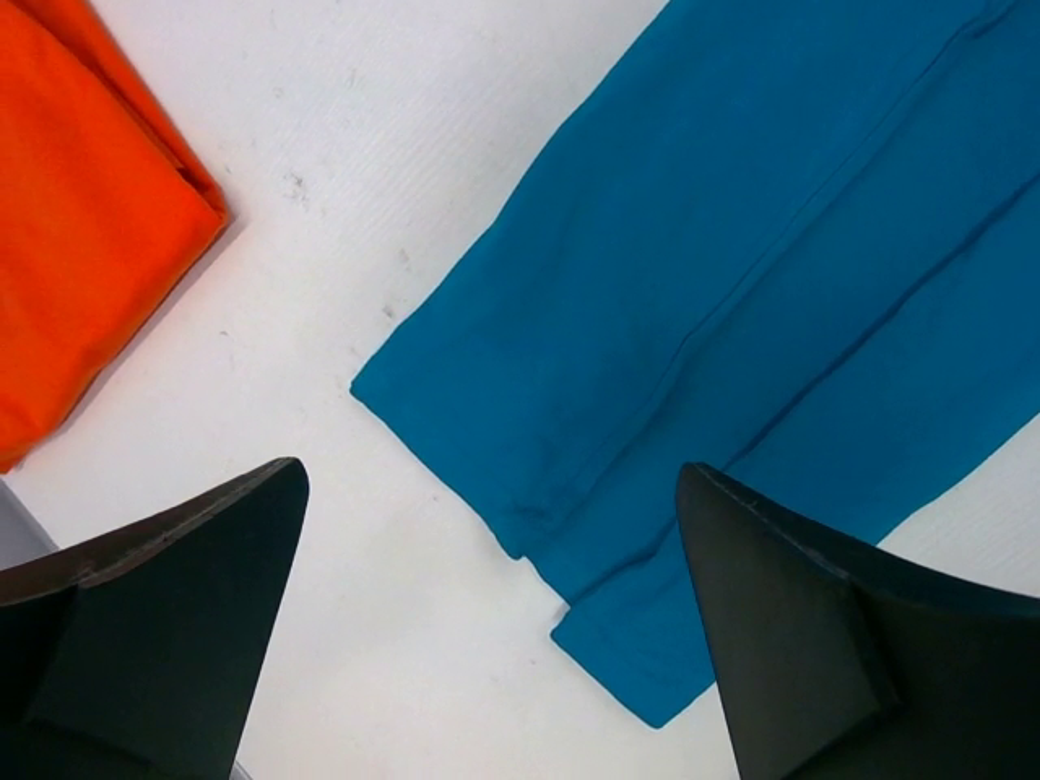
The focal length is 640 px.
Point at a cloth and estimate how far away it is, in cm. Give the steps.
Location: (756, 268)
Opposite edges: (602, 84), (940, 493)
Span in the image = √((940 - 602)² + (493 - 84)²) = 531 px
Actual span ≈ 23.8 cm
Depth = focal length × actual span / span in the image = 640 × 23.8 / 531 = 28.7 cm
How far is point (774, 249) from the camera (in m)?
0.282
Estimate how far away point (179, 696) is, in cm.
9.4
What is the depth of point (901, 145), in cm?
26.3
